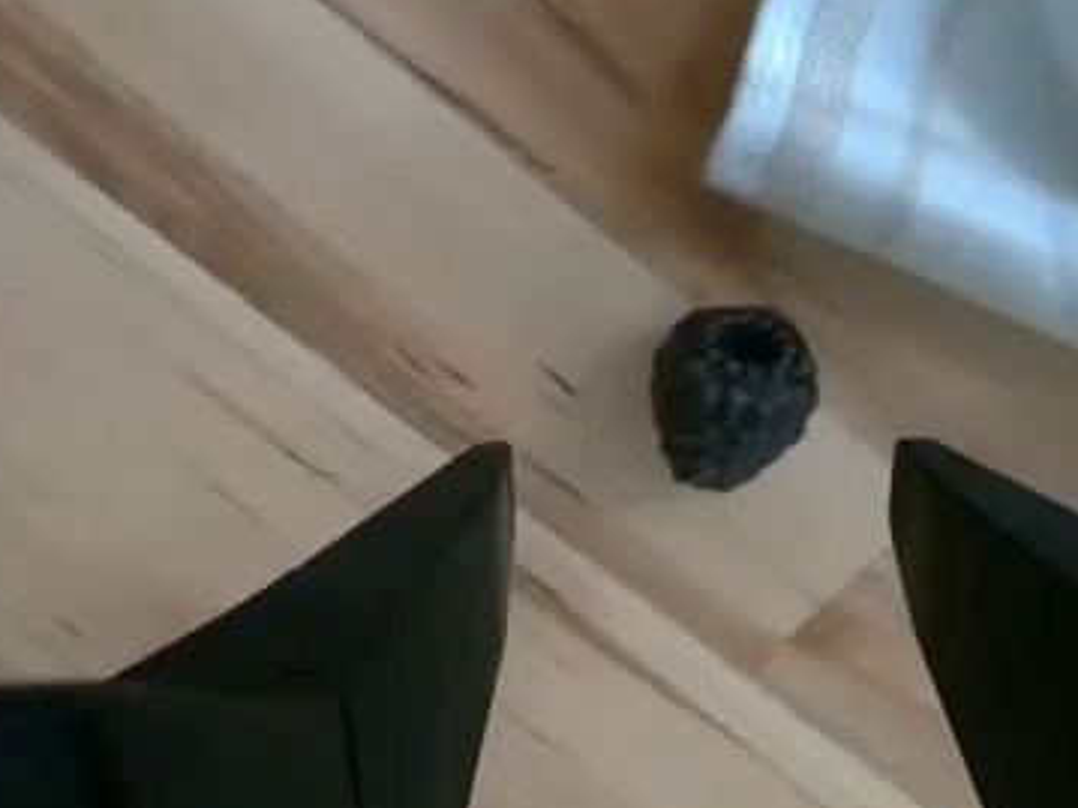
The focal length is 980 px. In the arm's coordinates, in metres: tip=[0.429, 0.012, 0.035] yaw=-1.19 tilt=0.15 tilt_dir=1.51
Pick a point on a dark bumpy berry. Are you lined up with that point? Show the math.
Dark bumpy berry: at (731, 397)
Where the gripper would land: (723, 413)
Gap right in the picture: about 0.001 m
Gap up in the picture: about 0.003 m
Picture right, in the arm's axes = (cos(yaw), sin(yaw)) = (cos(-1.19), sin(-1.19)) = (0.372, -0.928)
Picture up, in the arm's axes = (-sin(yaw), cos(yaw)) = (0.928, 0.372)
Move = gap right * picture right + gap up * picture up = 0.001 * (0.372, -0.928) + 0.003 * (0.928, 0.372) = (0.003, 0.000) m
Goal = tip + move = (0.429, 0.012) + (0.003, 0.000) = (0.432, 0.012) m
Length of the move = sqrt(0.003^2 + 0.000^2) = 0.003 m
Lined up (within 0.02 m)? 0.003 < 0.02, so yes
